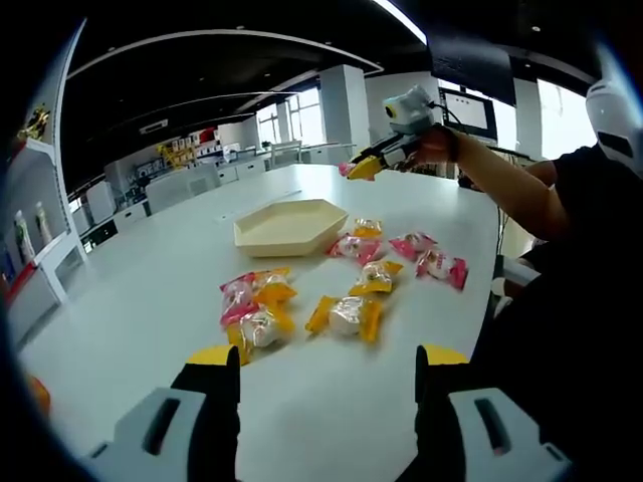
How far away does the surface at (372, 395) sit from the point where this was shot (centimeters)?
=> about 13 cm
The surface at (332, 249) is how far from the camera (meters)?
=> about 0.32 m
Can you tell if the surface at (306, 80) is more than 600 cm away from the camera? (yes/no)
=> no
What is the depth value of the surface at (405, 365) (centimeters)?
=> about 15 cm
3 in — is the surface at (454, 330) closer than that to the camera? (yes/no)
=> no
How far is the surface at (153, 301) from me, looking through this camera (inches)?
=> about 10 in
